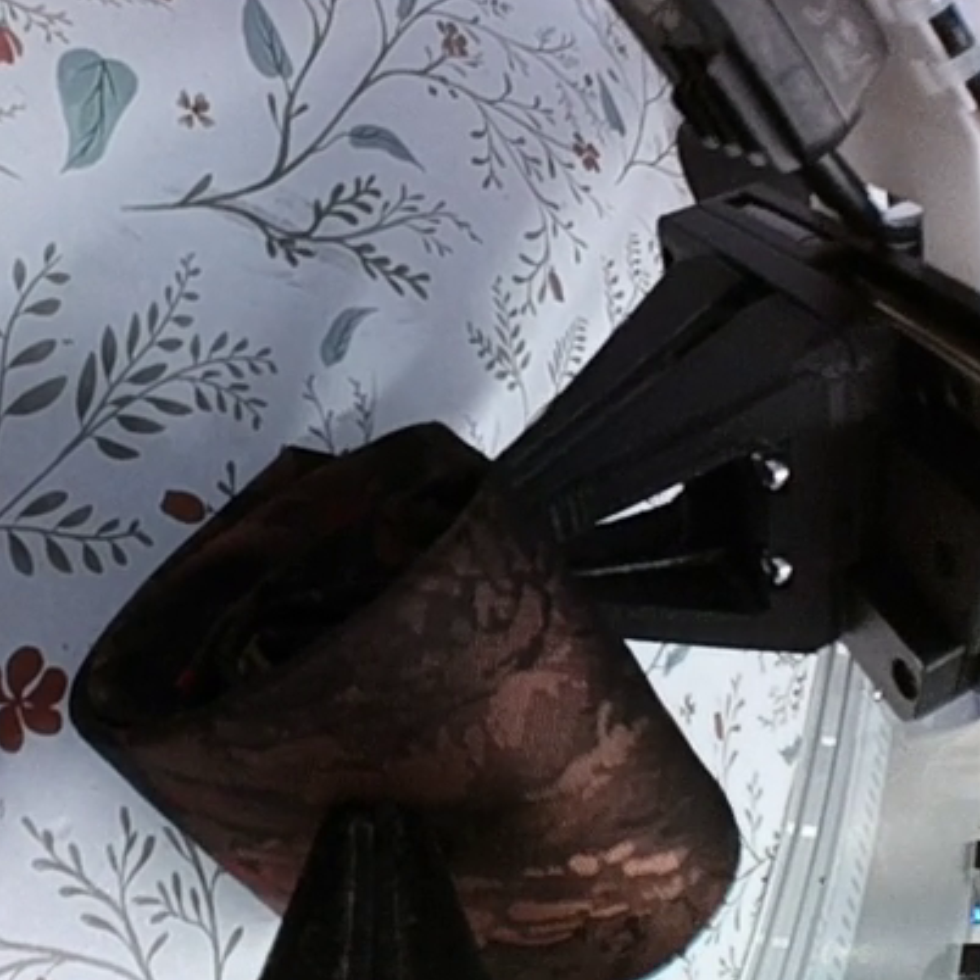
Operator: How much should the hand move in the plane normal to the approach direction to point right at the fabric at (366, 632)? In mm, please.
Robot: The alignment correction needed for the fabric at (366, 632) in the end effector's frame is 1 millimeter to the left and 30 millimeters up.
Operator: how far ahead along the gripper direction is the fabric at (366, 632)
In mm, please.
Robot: 6 millimeters along the approach axis.
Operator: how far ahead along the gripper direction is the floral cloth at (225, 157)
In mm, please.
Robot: 131 millimeters along the approach axis.
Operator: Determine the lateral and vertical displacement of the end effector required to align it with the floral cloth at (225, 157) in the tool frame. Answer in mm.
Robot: You'd move 35 millimeters to the left and 64 millimeters up.
